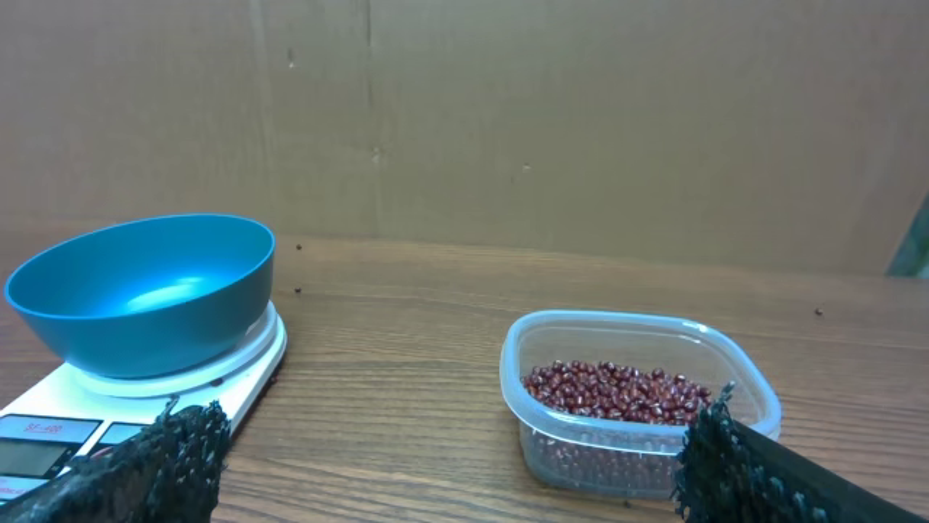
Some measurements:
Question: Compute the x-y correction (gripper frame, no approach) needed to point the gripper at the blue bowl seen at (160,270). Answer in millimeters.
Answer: left: 265 mm and down: 108 mm

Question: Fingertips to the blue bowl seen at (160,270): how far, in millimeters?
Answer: about 411 mm

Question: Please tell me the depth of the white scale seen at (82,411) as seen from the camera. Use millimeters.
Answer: about 310 mm

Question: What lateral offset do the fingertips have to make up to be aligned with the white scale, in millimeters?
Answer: left: 252 mm

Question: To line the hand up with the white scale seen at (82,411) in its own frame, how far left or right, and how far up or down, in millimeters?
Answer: left: 252 mm and down: 150 mm

